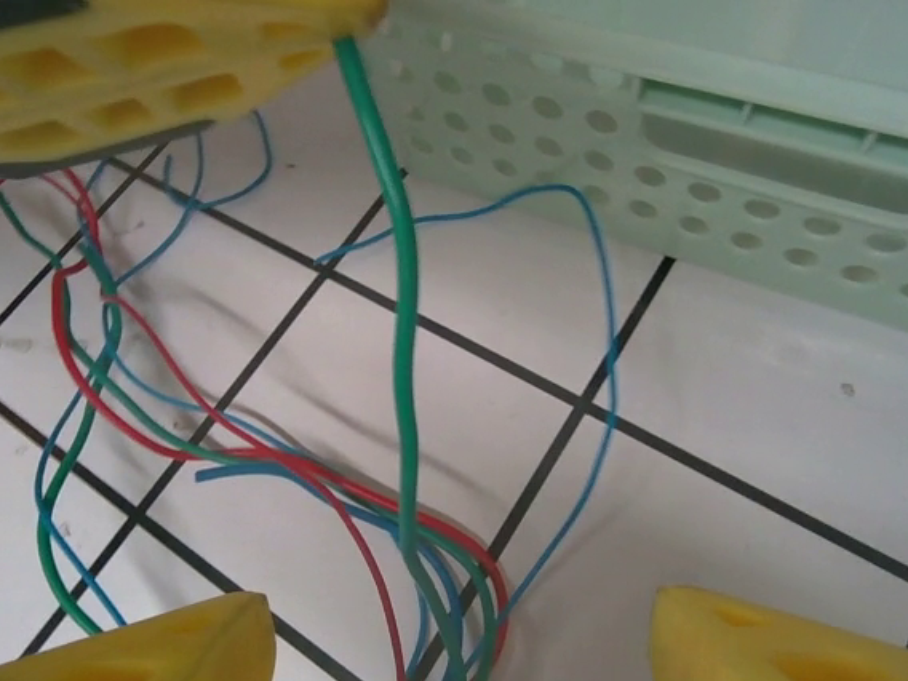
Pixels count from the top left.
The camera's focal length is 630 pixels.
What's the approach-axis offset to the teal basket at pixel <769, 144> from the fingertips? Approximately 0.082 metres.
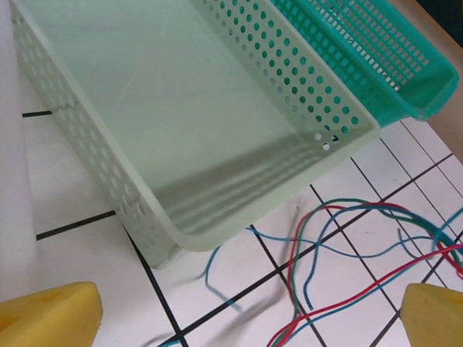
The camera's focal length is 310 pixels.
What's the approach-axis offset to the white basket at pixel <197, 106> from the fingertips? Approximately 0.257 metres.
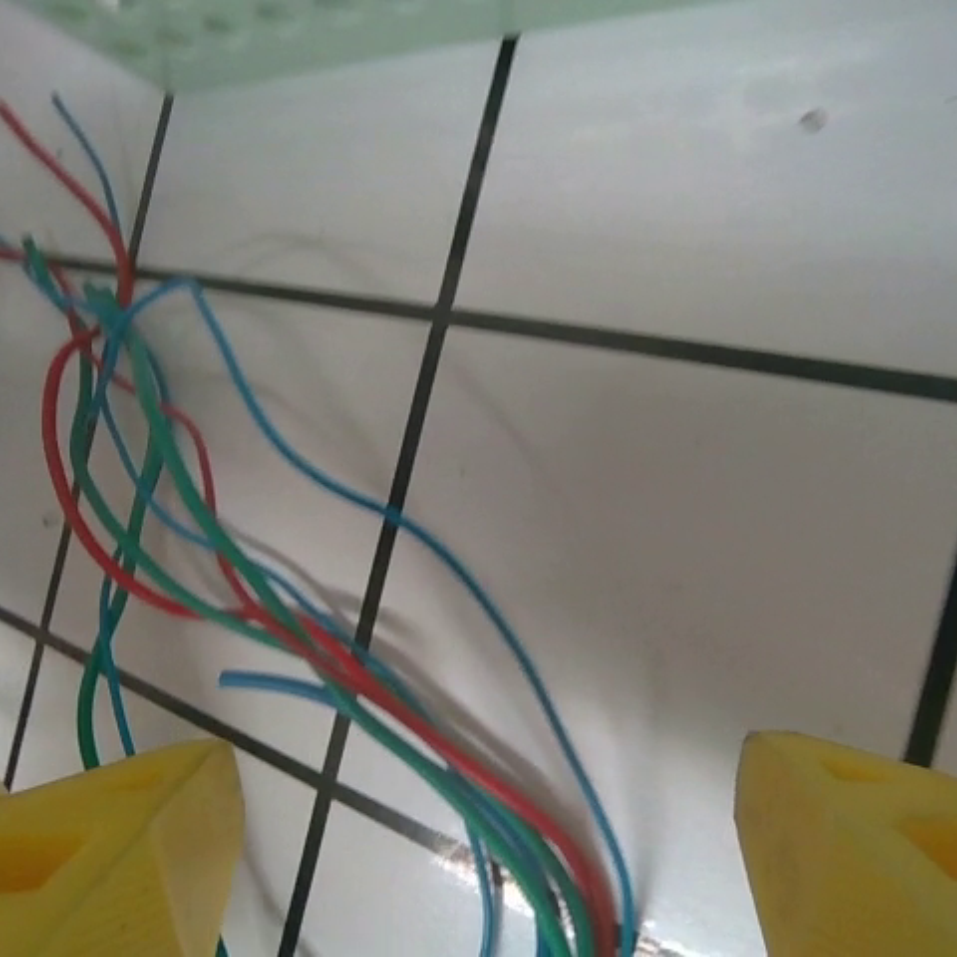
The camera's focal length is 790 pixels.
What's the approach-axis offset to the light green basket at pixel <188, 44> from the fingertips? Approximately 0.132 metres.
